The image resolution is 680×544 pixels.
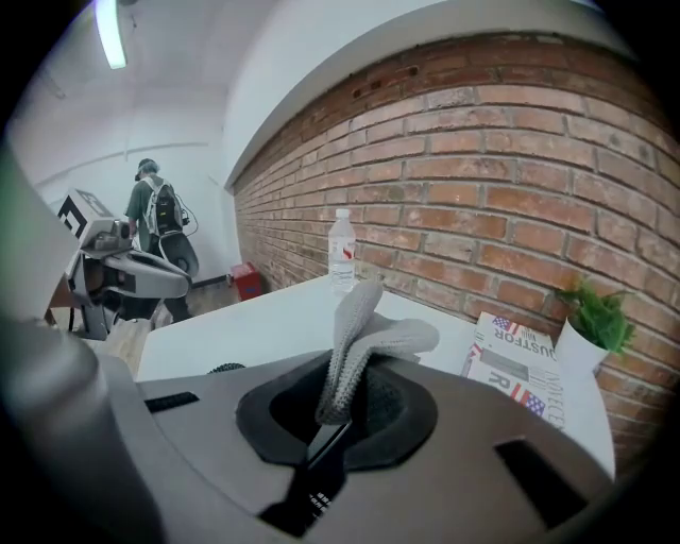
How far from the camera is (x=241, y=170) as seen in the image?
1281 mm

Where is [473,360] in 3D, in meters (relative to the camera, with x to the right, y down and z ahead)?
(0.190, 0.130, 0.177)

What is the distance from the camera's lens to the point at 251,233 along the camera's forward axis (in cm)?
147.3

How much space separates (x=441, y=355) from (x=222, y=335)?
417 mm

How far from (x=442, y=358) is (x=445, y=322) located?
0.11 m

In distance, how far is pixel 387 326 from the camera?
0.10 m

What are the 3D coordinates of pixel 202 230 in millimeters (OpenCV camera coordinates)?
(-2035, -600, 1862)

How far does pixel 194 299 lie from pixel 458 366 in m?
2.72

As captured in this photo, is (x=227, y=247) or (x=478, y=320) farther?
(x=227, y=247)

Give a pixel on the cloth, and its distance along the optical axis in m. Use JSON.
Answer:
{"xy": [361, 334], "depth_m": 0.097}

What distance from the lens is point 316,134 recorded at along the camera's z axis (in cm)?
52.8

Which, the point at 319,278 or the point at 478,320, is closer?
the point at 478,320

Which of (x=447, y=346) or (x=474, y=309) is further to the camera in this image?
(x=474, y=309)

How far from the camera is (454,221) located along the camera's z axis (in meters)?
0.30

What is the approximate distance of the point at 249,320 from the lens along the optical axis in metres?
0.32

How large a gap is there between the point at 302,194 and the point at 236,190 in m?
1.79

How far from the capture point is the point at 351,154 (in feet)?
1.45

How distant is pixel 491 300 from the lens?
0.27 metres
